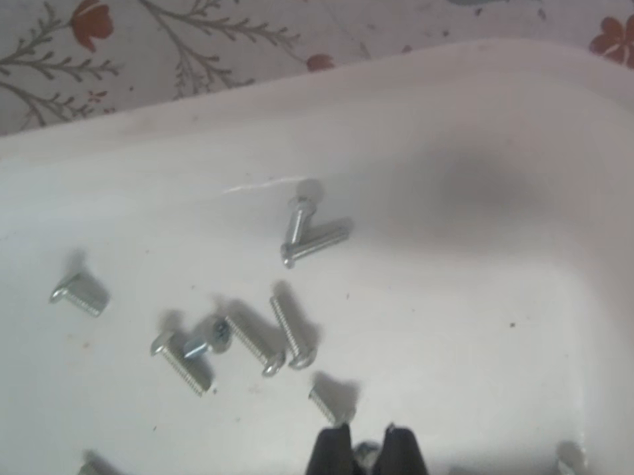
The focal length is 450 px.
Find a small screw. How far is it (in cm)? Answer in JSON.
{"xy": [79, 289], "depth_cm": 15.6}
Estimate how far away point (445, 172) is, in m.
0.142
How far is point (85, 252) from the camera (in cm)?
15.5
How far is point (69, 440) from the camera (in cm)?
16.5
